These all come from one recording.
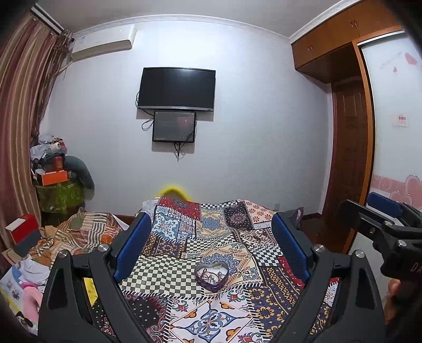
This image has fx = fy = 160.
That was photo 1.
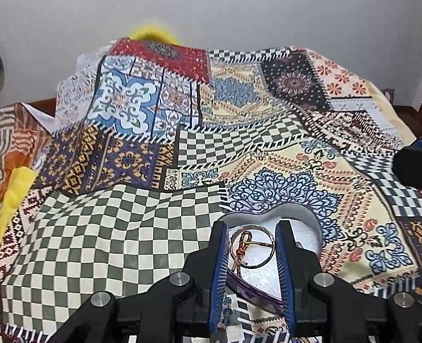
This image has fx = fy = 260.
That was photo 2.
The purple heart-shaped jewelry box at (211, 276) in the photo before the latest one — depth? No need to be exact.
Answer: approximately 389 millimeters
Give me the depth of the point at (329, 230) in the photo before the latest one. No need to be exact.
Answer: approximately 1622 millimeters
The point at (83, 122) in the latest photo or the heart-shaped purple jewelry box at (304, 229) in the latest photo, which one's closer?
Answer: the heart-shaped purple jewelry box at (304, 229) in the latest photo
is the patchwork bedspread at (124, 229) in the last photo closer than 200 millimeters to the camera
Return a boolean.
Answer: false
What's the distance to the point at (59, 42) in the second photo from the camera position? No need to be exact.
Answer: approximately 1060 millimeters
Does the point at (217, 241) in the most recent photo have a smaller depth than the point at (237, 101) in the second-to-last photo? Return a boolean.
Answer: true
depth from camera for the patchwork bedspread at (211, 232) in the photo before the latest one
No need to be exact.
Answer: approximately 748 millimeters
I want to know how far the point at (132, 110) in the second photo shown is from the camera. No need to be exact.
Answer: approximately 436 millimeters
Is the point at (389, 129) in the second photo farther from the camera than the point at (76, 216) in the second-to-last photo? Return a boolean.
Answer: false
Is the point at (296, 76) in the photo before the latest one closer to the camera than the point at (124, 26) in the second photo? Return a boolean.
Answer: false
